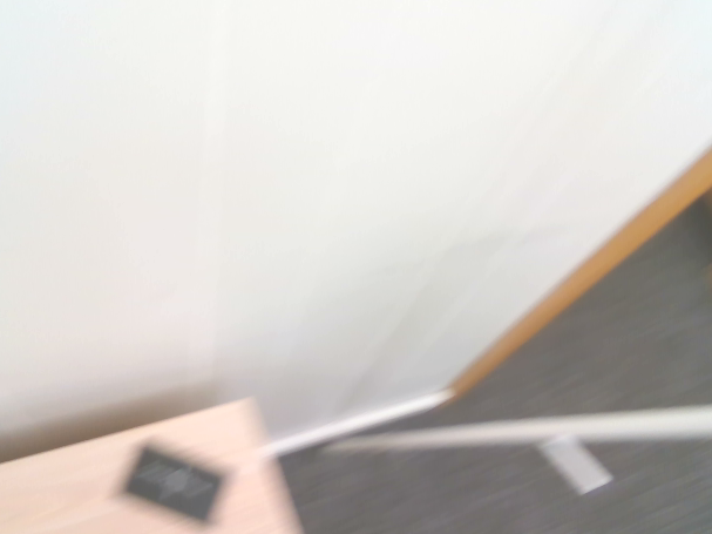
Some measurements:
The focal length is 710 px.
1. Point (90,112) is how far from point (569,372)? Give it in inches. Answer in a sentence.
As the crow flies, point (569,372) to point (90,112) is 61.4 in.
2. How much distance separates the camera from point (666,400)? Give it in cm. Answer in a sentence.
Point (666,400) has a depth from the camera of 183.3 cm.
